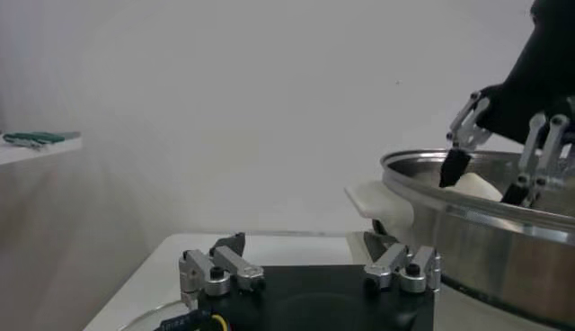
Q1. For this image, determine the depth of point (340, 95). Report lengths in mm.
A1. 575mm

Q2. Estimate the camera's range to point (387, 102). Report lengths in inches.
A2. 22.6in

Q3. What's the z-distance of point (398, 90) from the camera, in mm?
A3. 570mm

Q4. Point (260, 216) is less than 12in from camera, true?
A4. no

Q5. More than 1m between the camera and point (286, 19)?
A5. no

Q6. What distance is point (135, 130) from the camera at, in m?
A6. 0.598m

